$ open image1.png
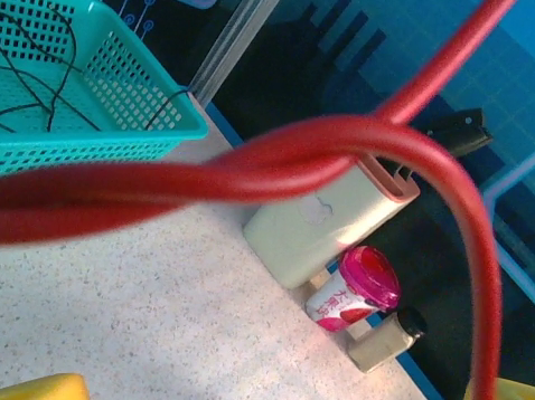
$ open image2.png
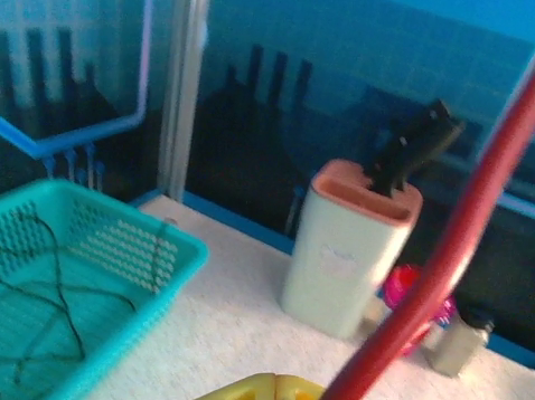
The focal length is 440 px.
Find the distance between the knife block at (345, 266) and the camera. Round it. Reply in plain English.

As far as I can tell, the knife block at (345, 266) is 55 centimeters from the camera.

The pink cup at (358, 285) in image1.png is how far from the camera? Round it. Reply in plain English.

The depth at the pink cup at (358, 285) in image1.png is 55 centimeters.

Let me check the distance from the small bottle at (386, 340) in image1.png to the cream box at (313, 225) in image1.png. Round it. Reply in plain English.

The vector from the small bottle at (386, 340) in image1.png to the cream box at (313, 225) in image1.png has a length of 18 centimeters.

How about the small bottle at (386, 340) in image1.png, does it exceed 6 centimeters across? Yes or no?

No

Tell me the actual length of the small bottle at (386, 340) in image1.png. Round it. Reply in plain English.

The estimated length of the small bottle at (386, 340) in image1.png is 11 centimeters.

